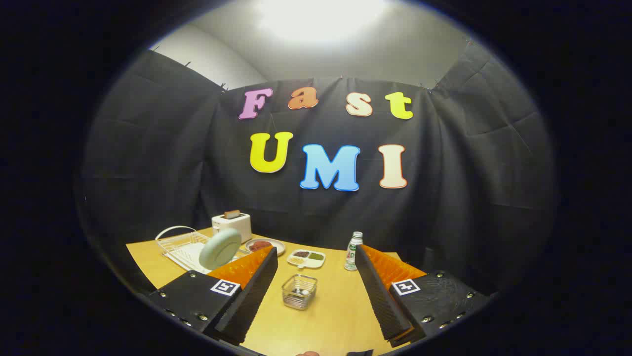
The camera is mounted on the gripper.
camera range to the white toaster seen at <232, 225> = 67.6 centimeters.
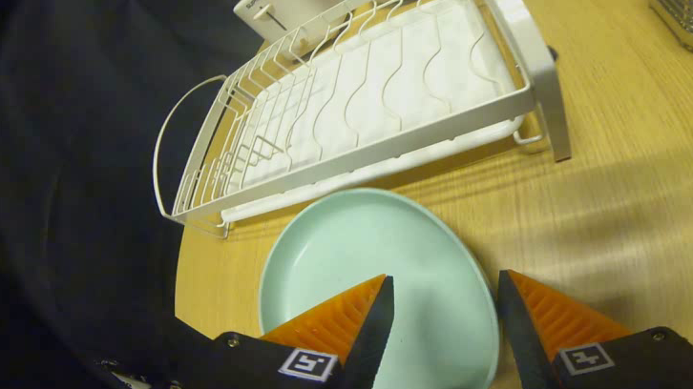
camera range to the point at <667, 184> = 10.4 centimeters.
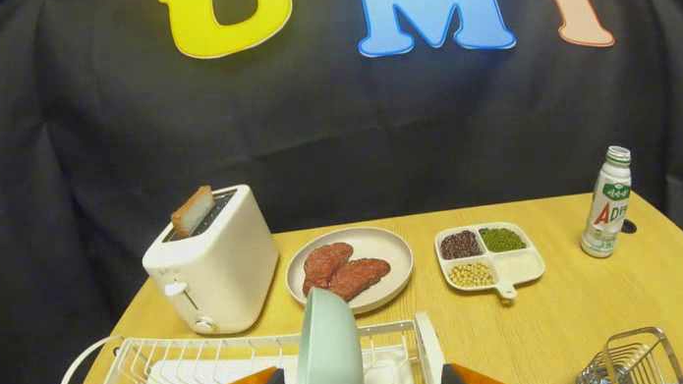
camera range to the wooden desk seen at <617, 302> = 28.4 centimeters.
